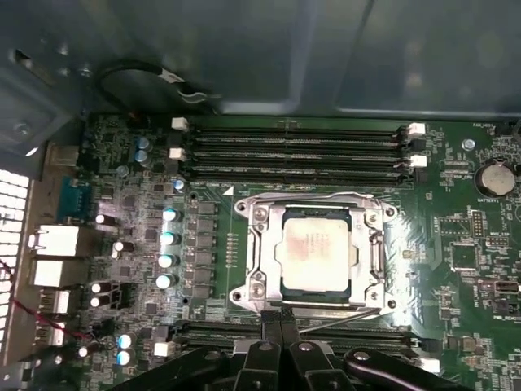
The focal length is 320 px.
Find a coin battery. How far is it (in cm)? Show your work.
Position in the image: (496, 178)
Opposite edges: (478, 188), (512, 171)
Apparent span = √((512 − 478)² + (188 − 171)²) = 38 px
Physical span ≈ 2.4 cm
Depth = focal length × physical span ÷ apparent span = 320 × 2.4 ÷ 38 = 20.2 cm
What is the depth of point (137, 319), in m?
0.199
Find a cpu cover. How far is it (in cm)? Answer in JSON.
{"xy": [370, 245], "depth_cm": 19.5}
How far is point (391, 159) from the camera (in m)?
0.207
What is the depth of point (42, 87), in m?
0.149
